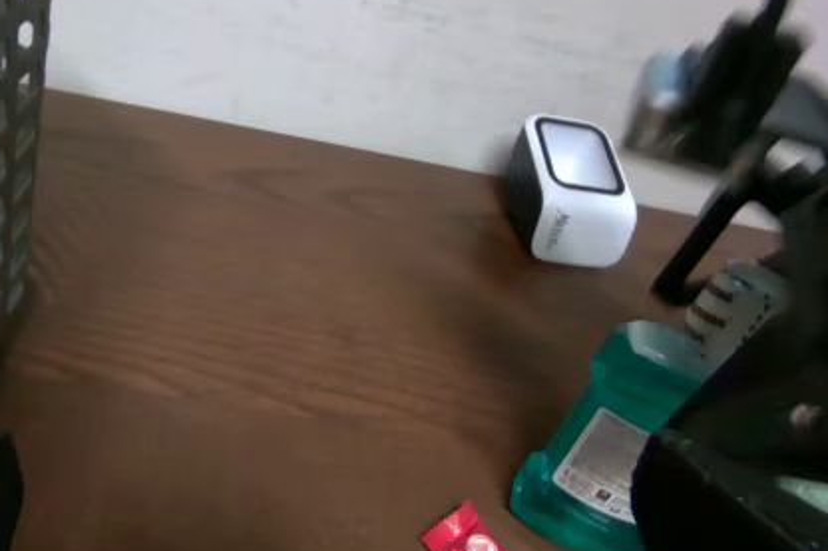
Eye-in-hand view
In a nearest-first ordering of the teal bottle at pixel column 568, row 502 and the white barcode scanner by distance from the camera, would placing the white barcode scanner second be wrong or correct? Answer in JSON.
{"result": "correct"}
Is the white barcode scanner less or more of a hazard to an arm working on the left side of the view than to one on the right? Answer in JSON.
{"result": "less"}
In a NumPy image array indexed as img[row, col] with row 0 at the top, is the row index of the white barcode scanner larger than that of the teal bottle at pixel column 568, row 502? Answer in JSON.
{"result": "no"}
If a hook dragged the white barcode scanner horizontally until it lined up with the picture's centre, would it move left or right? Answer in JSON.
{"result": "left"}
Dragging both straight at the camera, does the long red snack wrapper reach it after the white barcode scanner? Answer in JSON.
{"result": "no"}
